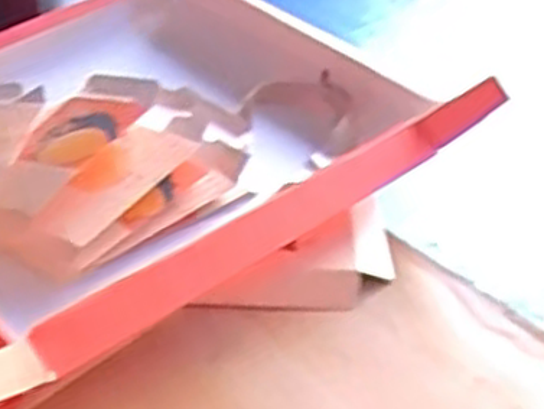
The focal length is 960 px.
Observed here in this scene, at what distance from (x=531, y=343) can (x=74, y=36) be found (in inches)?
19.64

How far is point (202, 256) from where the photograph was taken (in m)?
0.655

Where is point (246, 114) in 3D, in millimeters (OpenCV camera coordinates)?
(-23, -79, 853)

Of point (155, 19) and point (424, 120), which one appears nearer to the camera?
point (424, 120)

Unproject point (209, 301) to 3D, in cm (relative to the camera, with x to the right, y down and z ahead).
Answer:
(-4.3, 6.7, 67.1)

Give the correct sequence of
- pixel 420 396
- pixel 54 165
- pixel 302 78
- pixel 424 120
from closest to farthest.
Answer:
pixel 420 396
pixel 54 165
pixel 424 120
pixel 302 78

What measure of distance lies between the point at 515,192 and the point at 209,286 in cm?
157.5

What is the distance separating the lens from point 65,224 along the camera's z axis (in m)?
0.656

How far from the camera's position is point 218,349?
650 millimetres

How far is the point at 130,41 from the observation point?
944 millimetres

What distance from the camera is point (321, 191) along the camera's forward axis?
73.3cm

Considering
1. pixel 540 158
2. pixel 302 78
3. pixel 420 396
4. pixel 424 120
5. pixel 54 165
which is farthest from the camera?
pixel 540 158

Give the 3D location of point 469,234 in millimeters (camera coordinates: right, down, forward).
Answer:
(412, 62, 2140)

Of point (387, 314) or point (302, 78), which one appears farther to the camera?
point (302, 78)

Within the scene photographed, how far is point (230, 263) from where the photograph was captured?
2.187ft

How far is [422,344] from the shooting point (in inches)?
26.34

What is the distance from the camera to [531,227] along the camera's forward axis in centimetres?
214.5

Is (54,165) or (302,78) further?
(302,78)

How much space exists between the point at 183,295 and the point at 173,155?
5.52 inches

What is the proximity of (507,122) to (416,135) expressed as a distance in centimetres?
141.0

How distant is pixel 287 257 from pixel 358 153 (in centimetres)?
11.0

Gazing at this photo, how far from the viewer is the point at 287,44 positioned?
2.857 ft

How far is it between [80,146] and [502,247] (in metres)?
1.570
